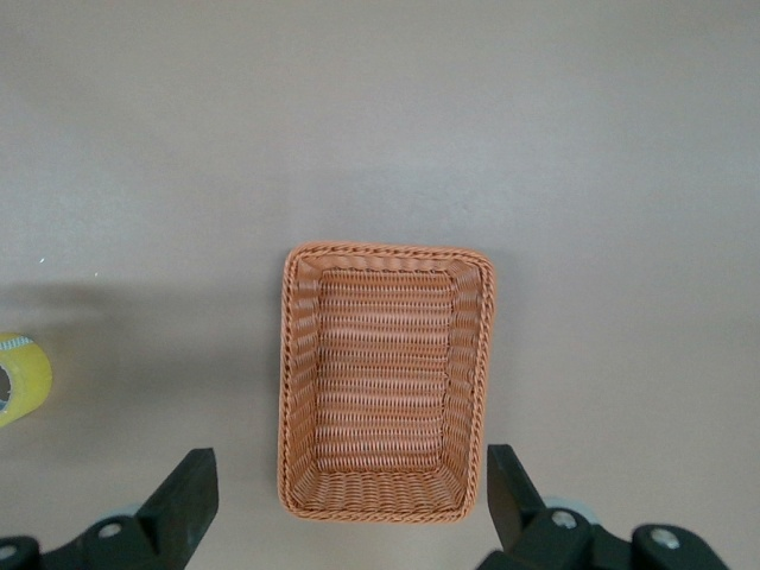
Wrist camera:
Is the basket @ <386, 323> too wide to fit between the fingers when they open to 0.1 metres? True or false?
True
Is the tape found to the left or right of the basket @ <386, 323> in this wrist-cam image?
Left
